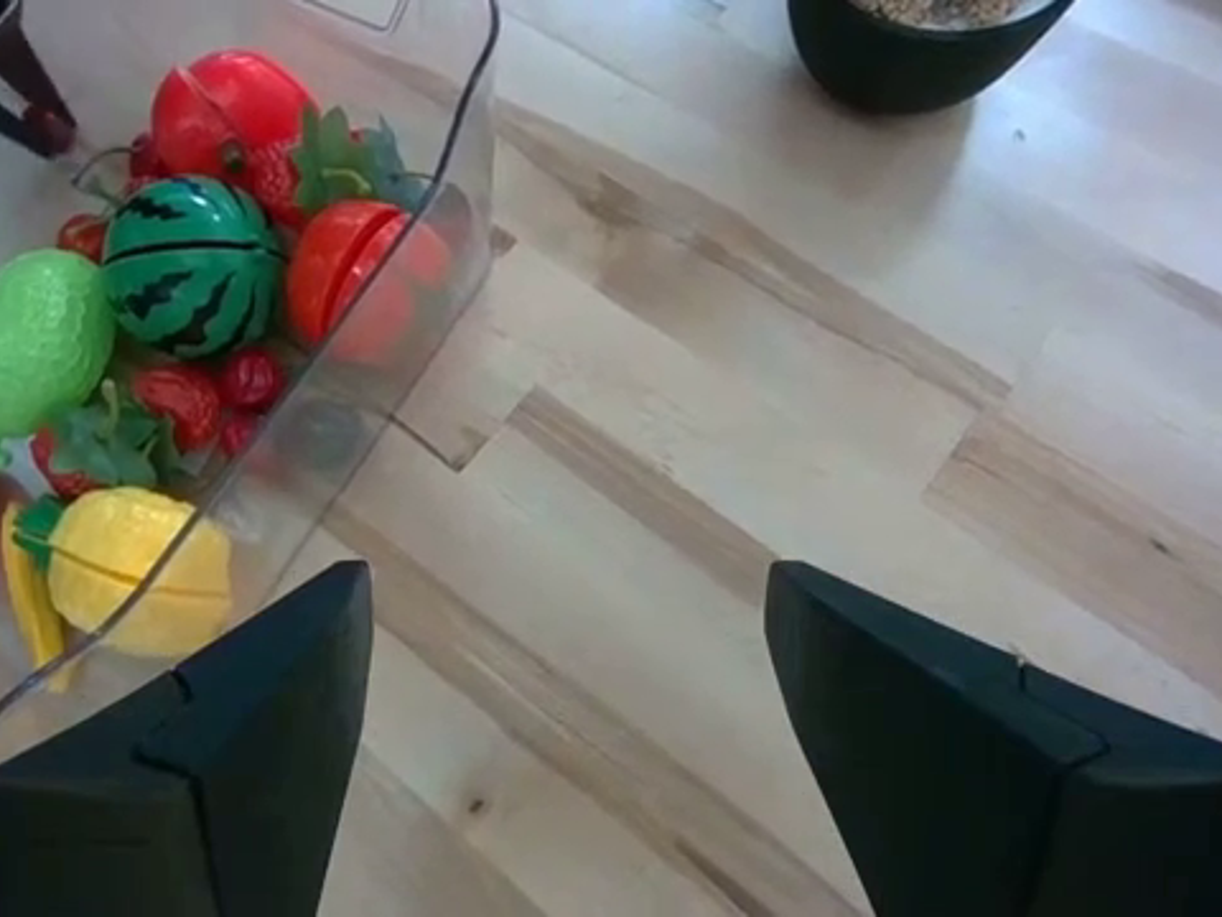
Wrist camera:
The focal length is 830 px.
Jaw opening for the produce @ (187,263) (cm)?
6 cm
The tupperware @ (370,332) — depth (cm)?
25 cm
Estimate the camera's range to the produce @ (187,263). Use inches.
10 in
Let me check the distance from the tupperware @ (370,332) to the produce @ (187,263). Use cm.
7 cm
